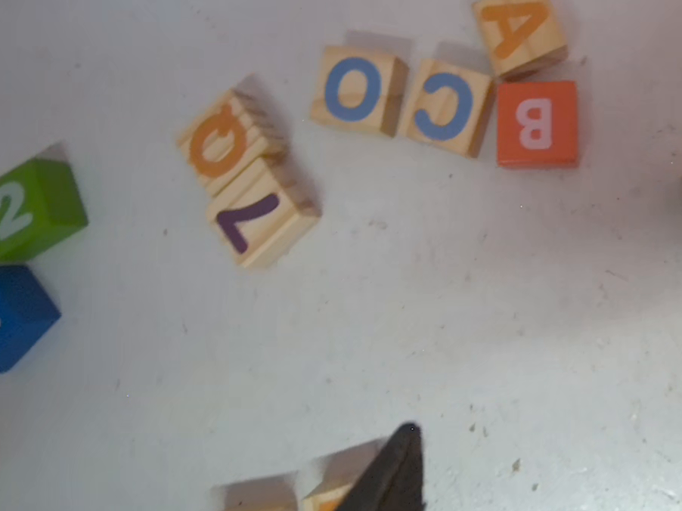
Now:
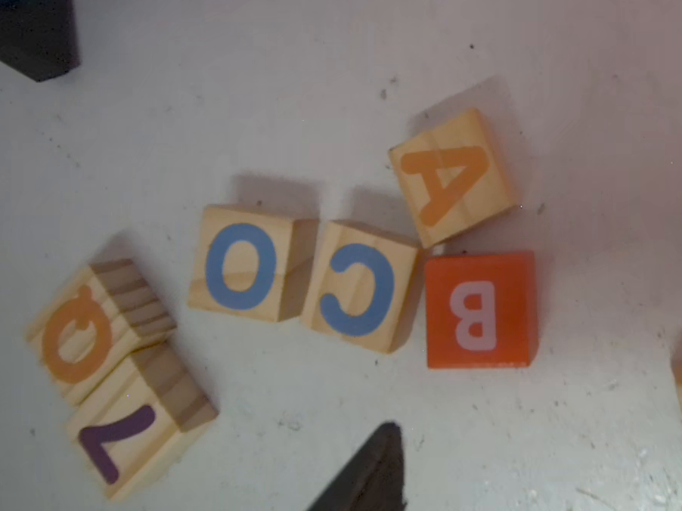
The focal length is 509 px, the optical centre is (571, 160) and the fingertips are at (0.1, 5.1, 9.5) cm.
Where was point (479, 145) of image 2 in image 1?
[541, 1]
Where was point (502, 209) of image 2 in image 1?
[557, 47]
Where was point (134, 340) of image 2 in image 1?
[264, 146]
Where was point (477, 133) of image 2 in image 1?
out of view
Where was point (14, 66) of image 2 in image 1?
out of view
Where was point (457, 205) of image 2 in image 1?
[523, 44]
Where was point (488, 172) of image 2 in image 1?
[547, 21]
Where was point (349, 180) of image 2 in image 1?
[436, 36]
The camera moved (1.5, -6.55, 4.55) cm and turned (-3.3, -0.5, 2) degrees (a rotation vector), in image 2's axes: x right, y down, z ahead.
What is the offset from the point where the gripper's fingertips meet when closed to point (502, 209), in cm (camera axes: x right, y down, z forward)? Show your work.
In image 1: (557, 47)
Lens distortion: small
Without the rotation = (557, 47) rotated by (3.3, 0.5, -2) degrees = (557, 16)
Disparity in y = 16 − 209 = -193 px
Pixels from centre = 16 − 160 = -144 px
Depth = (focal length × move down − pixels from centre × move ahead) ÷ disparity = (509 × (-6.55) − (-144) × 4.55) ÷ (-193) = (-3333.95 − (-655.2)) ÷ (-193) = -2678.75 ÷ (-193) = 13.9 cm
Right of the camera = (x − centre x) × depth ÷ focal length = (502 − 571) × 13.9 ÷ 509 = -1.9 cm
Down from the camera = (y − centre y) × depth ÷ focal length = (209 − 160) × 13.9 ÷ 509 = 1.3 cm
Offset = (right, down, depth) − fingertips = (-1.9, 1.3, 13.9) − (0.1, 5.1, 9.5) = (-2.0, -3.8, 4.4) cm
Would closing now pinch that exact spot? no
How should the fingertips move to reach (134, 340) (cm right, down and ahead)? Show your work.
In image 1: (264, 146)
Lens distortion: small
Without the rotation = (264, 146) rotated by (3.3, 0.5, -2) degrees = (268, 127)
Disparity in y = 127 − 340 = -213 px
Pixels from centre = 127 − 160 = -33 px
Depth = (focal length × move down − pixels from centre × move ahead) ÷ disparity = (509 × (-6.55) − (-33) × 4.55) ÷ (-213) = (-3333.95 − (-150.15)) ÷ (-213) = -3183.8 ÷ (-213) = 14.9 cm
Right of the camera ≈ -12.8 cm
Down from the camera ≈ 4.9 cm
Offset = (right, down, depth) − fingertips = (-12.8, 4.9, 14.9) − (0.1, 5.1, 9.5) = (-12.9, -0.2, 5.4) cm
Would closing now pinch that exact spot? no
